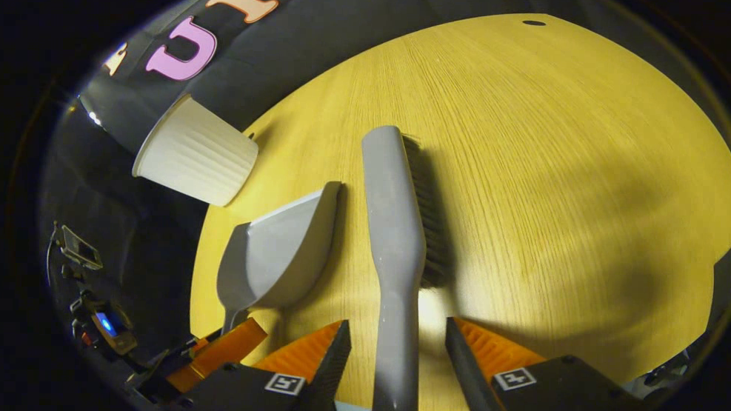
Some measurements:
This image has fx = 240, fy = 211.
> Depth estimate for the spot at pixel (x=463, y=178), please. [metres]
0.19 metres.
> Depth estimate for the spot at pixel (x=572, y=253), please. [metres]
0.11 metres.
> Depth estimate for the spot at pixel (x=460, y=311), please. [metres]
0.14 metres.
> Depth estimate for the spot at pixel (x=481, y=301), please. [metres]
0.13 metres.
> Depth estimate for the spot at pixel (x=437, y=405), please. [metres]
0.11 metres.
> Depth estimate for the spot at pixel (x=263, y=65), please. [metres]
0.55 metres.
